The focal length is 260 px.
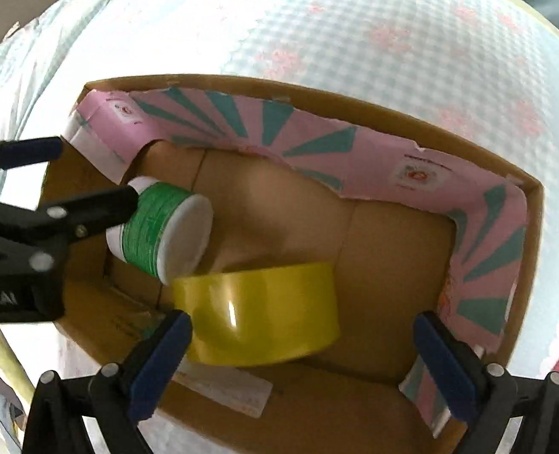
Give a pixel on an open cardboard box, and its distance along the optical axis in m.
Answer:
(300, 434), 0.100 m

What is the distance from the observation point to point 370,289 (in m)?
0.17

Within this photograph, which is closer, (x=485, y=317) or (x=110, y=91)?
(x=485, y=317)

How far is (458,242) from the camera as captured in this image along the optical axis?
0.498ft

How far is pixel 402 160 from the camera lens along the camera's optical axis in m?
0.11

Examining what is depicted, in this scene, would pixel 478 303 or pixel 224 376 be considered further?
pixel 224 376

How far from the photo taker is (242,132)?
0.15 m

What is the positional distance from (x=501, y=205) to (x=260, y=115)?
13.9 cm

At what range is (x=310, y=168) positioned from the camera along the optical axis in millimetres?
166

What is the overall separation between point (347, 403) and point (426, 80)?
0.864 ft

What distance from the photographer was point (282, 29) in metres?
0.21

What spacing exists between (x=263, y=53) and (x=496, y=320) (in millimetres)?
277

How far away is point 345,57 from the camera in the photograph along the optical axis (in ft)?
0.64

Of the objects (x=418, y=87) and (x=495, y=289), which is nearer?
(x=495, y=289)

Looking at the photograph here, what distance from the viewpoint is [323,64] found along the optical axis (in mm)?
199

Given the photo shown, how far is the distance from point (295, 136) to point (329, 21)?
0.18m

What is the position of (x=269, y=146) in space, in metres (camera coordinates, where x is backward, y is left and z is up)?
(-0.163, 0.007, 0.052)

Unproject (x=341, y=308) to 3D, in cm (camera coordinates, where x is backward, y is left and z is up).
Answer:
(-17.7, -4.4, -5.9)

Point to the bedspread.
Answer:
[385, 12]
